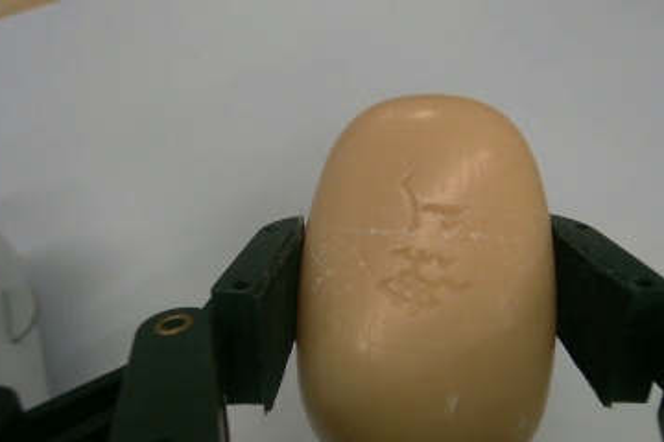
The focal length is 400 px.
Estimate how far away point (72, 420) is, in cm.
6.1
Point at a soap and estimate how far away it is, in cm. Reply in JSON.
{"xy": [425, 319], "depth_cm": 7.4}
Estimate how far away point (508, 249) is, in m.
0.079
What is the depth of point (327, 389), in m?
0.075
